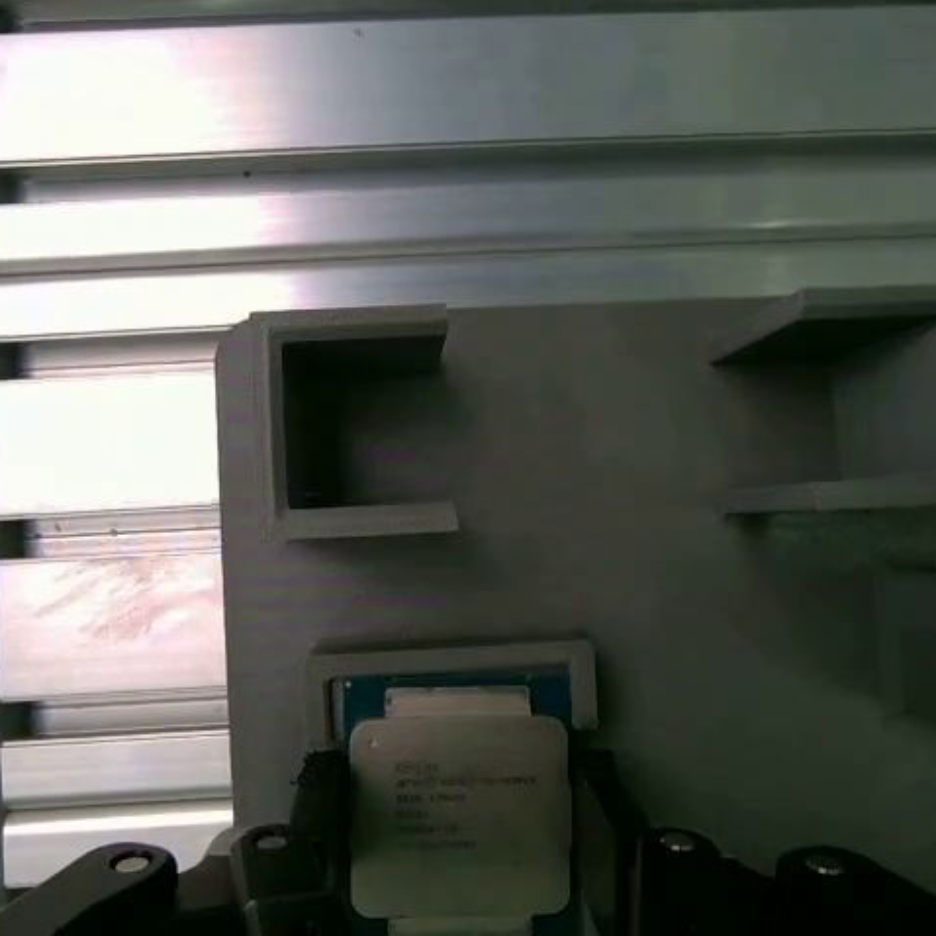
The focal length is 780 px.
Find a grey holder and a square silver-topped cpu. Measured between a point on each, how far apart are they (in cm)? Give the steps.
Grey holder: pixel (899, 349), depth: about 14.5 cm
Square silver-topped cpu: pixel (461, 829), depth: about 14.8 cm
Difference in the image plane: about 12.4 cm
Depth difference = 14.8 - 14.5 = 0.3 cm
Distance = sqrt(difference in the image plane^2 + depth difference^2) = sqrt(12.4^2 + 0.3^2) = 12.4 cm
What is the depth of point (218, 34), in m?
0.18
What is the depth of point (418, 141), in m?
0.18
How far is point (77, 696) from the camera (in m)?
0.17
